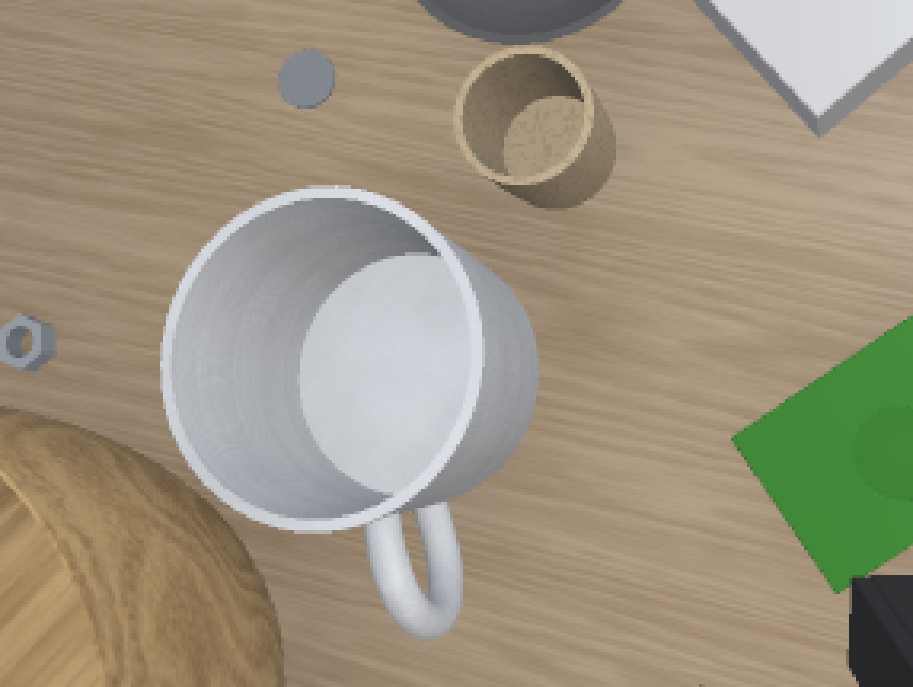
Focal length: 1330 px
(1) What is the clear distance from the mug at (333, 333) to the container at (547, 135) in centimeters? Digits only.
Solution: 2.0
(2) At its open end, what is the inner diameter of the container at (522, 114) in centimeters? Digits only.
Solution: 3.5
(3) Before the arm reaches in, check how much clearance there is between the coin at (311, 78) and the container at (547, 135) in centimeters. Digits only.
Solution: 5.9
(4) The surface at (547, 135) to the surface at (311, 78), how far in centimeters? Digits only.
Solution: 8.3
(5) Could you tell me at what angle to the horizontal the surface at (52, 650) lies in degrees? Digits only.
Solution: 0
